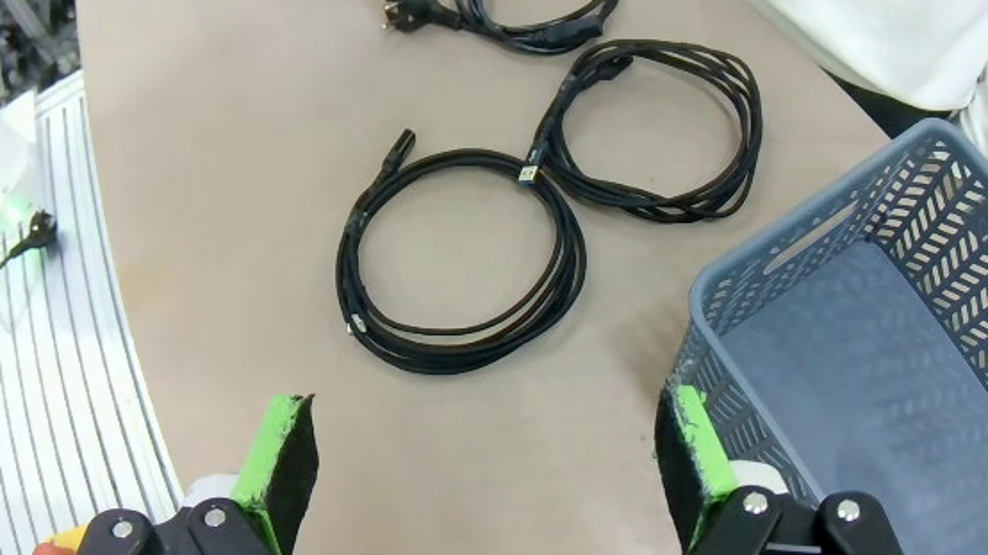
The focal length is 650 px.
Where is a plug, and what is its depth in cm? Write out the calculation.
Pixel: (409, 8)
Edge pixels: (386, 9), (450, 9)
Size in pixels = 450 - 386 = 64 px
Real size ≈ 5.6 cm
Depth = focal length · real size / size in pixels = 650 · 5.6 / 64 = 56.9 cm
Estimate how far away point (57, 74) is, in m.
1.863
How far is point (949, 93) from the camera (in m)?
0.440
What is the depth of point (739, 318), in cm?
38.2
